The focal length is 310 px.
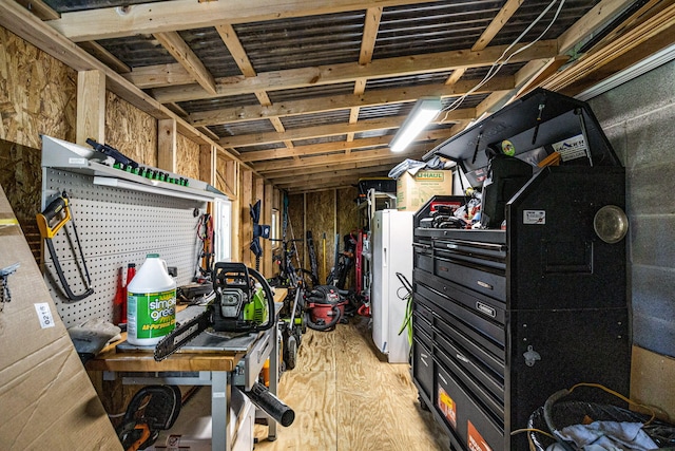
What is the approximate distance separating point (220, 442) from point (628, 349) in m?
1.71

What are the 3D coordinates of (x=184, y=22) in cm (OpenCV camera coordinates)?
(-65, -86, 134)

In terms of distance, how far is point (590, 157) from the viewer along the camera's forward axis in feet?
4.70

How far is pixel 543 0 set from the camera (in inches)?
63.5

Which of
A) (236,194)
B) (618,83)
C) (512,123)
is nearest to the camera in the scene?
(618,83)

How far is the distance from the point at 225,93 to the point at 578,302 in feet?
7.35

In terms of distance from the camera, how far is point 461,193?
323 centimetres

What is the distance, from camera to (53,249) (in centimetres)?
123

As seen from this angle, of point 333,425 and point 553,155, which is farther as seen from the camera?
point 333,425

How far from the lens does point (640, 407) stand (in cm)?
129

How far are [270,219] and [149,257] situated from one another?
171 inches

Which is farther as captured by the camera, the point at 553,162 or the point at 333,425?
the point at 333,425

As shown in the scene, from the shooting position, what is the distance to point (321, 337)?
422cm

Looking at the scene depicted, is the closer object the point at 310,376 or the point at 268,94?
the point at 268,94

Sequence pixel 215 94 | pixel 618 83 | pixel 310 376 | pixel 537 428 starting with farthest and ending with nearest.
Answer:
pixel 310 376, pixel 215 94, pixel 618 83, pixel 537 428

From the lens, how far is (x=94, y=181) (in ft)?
4.47

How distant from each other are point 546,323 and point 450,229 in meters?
0.71

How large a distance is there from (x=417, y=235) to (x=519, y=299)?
1176 mm

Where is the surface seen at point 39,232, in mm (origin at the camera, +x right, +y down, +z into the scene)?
(-1218, 30, 1285)

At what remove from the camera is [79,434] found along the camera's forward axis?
104 cm

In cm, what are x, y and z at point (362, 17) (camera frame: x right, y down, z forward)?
(13, -106, 160)

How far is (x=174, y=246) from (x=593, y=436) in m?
2.37

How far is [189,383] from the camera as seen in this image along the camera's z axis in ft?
4.19
